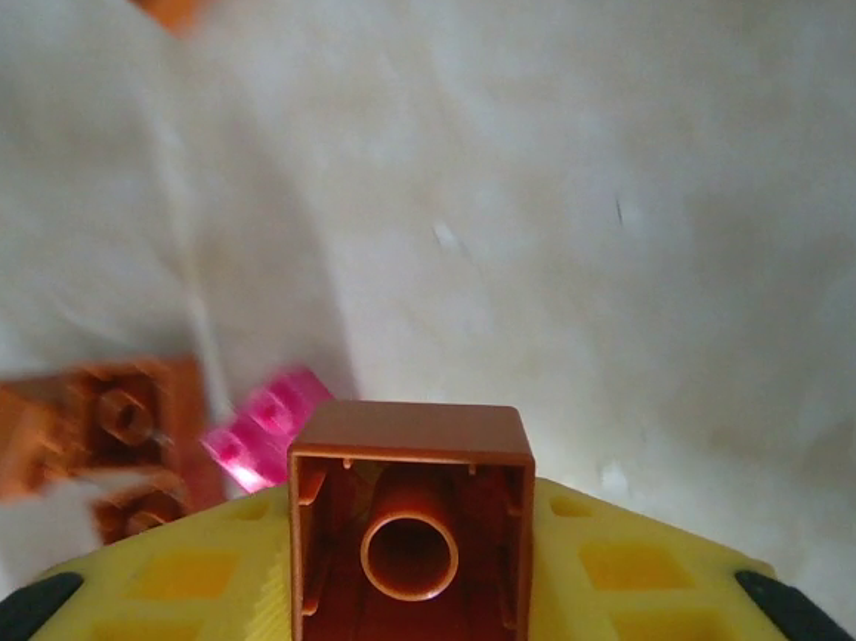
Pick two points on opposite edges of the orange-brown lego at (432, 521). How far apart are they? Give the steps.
True size ~ 3.0 cm
Endpoints: (291, 521), (530, 521)
Size in pixels = 530 - 291 = 239 px
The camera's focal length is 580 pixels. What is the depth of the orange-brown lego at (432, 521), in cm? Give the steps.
Distance = focal length * true size / size in pixels = 580 * 3.0 / 239 = 7.3 cm
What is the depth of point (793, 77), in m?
0.152
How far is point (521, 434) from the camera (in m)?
0.079
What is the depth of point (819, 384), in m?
0.149
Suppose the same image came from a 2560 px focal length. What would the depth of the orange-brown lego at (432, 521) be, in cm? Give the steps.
Distance = focal length * true size / size in pixels = 2560 * 3.0 / 239 = 32.1 cm
